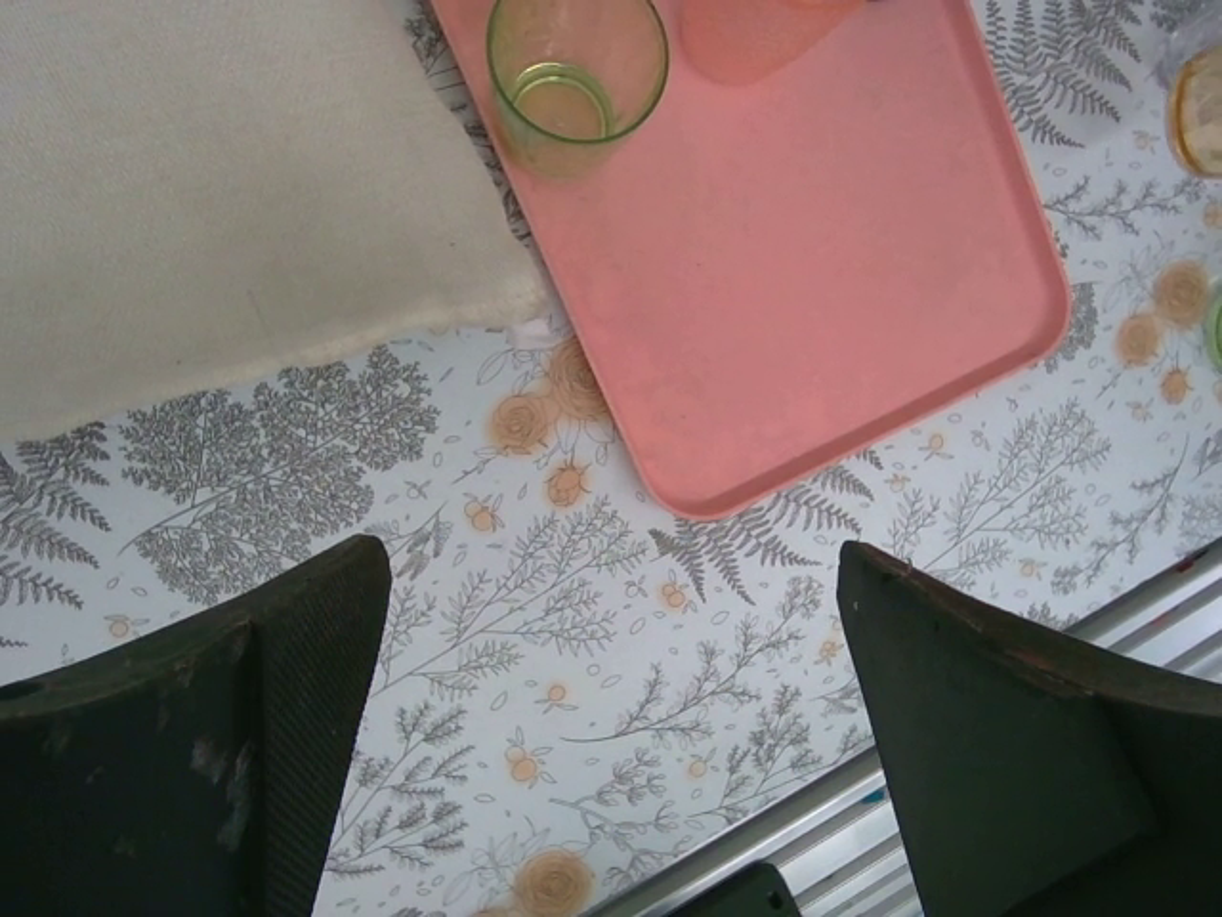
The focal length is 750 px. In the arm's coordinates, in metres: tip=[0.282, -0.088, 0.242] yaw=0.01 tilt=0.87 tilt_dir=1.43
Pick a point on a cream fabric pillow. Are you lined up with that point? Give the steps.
Cream fabric pillow: pixel (243, 191)
Where the gripper would land if lowered vertically: (533, 492)
Error right in the image ≈ -0.101 m
Error up in the image ≈ 0.104 m
Image right, in the arm's axes = (cos(yaw), sin(yaw)) = (cos(0.01), sin(0.01)) = (1.000, 0.010)
Image up, in the arm's axes = (-sin(yaw), cos(yaw)) = (-0.010, 1.000)
Move = error right × image right + error up × image up = -0.101 × (1.000, 0.010) + 0.104 × (-0.010, 1.000) = (-0.102, 0.103) m
New position = tip + move = (0.282, -0.088) + (-0.102, 0.103) = (0.180, 0.015) m
Distance to move = √((-0.102)² + 0.103²) = 0.145 m
Lined up (within 0.02 m)? 0.145 ≥ 0.02, so no
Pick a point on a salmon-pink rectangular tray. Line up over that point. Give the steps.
Salmon-pink rectangular tray: pixel (808, 258)
Where the gripper would land if lowered vertically: (533, 492)
Error right in the image ≈ 0.147 m
Error up in the image ≈ 0.123 m
Image right, in the arm's axes = (cos(yaw), sin(yaw)) = (cos(0.01), sin(0.01)) = (1.000, 0.010)
Image up, in the arm's axes = (-sin(yaw), cos(yaw)) = (-0.010, 1.000)
Move = error right × image right + error up × image up = 0.147 × (1.000, 0.010) + 0.123 × (-0.010, 1.000) = (0.146, 0.124) m
New position = tip + move = (0.282, -0.088) + (0.146, 0.124) = (0.428, 0.036) m
Distance to move = √(0.146² + 0.124²) = 0.192 m
Lined up already (within 0.02 m)? 0.192 ≥ 0.02, so no
